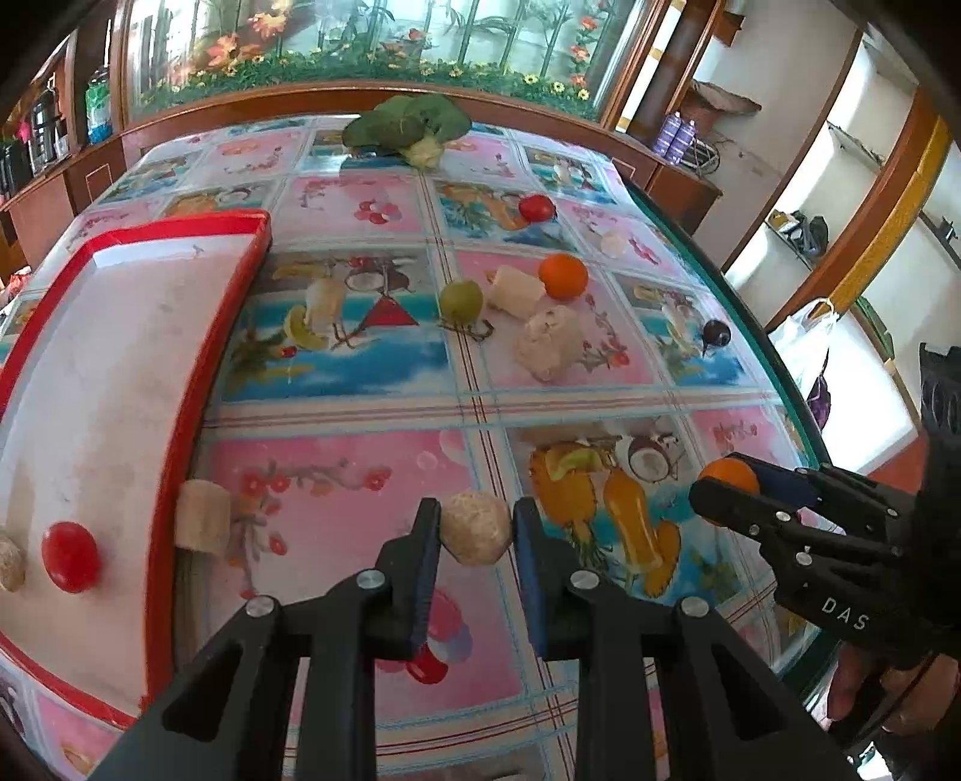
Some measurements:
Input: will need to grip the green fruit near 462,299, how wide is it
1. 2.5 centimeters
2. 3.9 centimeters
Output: 1
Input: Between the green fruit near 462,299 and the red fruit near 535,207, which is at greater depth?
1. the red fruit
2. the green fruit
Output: 1
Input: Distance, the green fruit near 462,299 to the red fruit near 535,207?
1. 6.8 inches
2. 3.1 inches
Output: 1
